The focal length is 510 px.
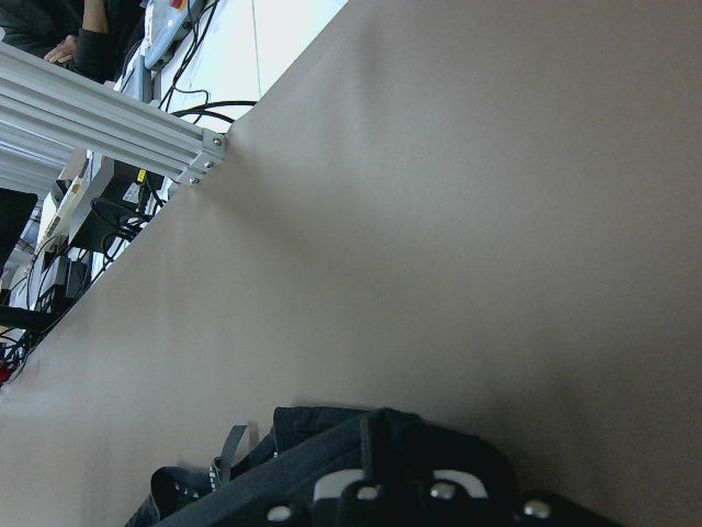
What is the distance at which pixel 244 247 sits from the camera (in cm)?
44.2

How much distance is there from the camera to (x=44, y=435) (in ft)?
2.653

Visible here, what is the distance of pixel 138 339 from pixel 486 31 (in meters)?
0.510

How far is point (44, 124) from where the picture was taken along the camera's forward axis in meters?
0.494

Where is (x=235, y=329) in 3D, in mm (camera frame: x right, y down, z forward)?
(-97, 57, 422)

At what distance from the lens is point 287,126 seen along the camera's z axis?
17.36 inches

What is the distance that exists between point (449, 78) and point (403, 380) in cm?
18.2

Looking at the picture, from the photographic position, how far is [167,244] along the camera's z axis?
0.614 m

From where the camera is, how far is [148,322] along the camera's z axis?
1.948ft

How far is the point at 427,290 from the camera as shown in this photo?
28.5cm

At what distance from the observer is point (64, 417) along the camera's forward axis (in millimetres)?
758

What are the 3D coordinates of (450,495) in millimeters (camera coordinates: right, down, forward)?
(20, 48, 105)

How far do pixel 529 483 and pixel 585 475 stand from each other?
0.025 meters

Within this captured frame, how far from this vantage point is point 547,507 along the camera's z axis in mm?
94

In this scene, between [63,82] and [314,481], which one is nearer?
[314,481]

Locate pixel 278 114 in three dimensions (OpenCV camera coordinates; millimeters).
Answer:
(-68, -134, 462)

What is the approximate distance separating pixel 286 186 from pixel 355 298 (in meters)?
0.138

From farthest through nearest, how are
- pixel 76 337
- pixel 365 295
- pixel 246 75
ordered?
pixel 76 337, pixel 246 75, pixel 365 295

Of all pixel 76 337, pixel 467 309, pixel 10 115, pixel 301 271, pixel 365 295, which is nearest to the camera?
pixel 467 309

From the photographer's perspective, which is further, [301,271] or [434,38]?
[301,271]

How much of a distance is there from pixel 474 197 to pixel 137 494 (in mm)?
455

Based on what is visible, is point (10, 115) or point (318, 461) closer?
point (318, 461)

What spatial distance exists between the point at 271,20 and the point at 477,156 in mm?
525
